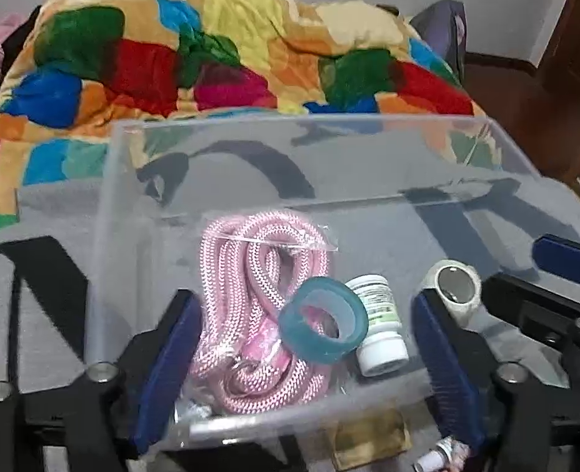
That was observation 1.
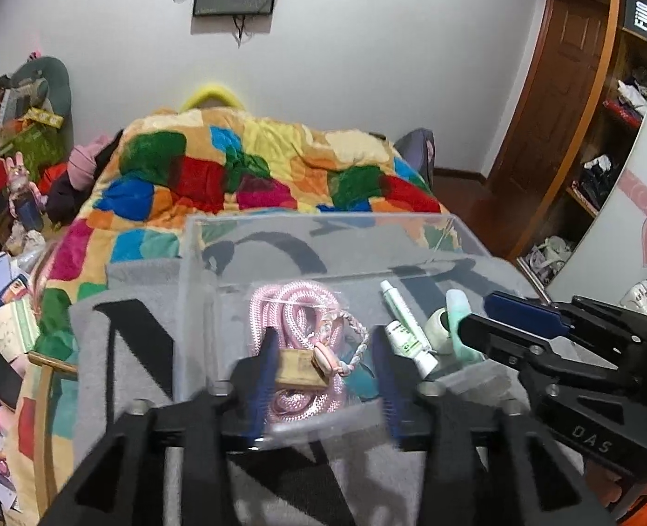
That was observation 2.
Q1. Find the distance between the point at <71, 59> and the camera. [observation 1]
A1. 484 mm

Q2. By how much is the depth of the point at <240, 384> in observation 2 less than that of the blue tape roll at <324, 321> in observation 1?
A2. 98 mm

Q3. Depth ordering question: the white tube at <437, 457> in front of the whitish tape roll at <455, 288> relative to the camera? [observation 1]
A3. Yes

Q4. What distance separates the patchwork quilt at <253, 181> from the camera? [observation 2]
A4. 661 mm

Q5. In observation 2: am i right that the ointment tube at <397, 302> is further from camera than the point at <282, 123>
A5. No

